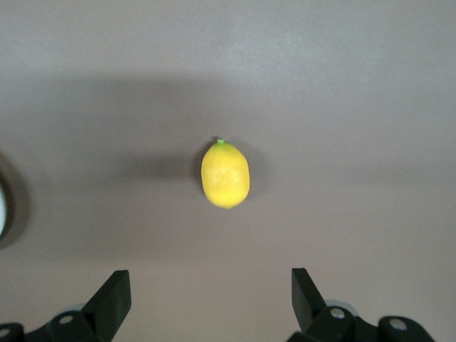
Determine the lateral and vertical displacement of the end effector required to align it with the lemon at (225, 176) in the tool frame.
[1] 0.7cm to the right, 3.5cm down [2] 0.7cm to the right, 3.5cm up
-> 2
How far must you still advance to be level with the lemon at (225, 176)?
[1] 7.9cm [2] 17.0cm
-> 2
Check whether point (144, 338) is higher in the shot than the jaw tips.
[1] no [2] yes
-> 1
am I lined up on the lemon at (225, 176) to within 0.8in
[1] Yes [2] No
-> 2
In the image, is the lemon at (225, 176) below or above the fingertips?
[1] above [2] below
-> 1
